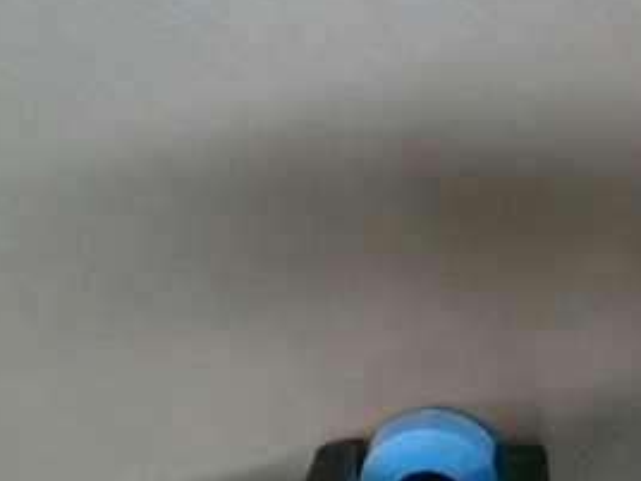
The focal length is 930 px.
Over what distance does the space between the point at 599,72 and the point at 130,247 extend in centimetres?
8.2

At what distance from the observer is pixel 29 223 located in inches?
6.40

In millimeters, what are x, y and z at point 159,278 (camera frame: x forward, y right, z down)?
(161, -26, 6)

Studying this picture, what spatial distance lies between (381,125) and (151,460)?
6.9cm

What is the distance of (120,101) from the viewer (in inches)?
6.15

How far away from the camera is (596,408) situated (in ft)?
0.508

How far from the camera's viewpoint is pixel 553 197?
14.9cm

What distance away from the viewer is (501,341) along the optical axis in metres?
0.155

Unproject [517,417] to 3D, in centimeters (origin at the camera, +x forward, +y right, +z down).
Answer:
(15.7, 3.3, 3.0)

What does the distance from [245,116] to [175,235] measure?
2.3 centimetres

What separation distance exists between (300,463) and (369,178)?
0.165ft

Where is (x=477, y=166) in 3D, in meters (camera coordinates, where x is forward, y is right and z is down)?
(0.150, 0.026, -0.012)

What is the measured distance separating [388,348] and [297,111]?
0.042 meters

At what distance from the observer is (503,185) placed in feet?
0.491

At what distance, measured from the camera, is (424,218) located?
0.153 meters

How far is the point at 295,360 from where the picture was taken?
0.161m

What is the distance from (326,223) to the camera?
155mm

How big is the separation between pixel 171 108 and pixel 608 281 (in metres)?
0.077
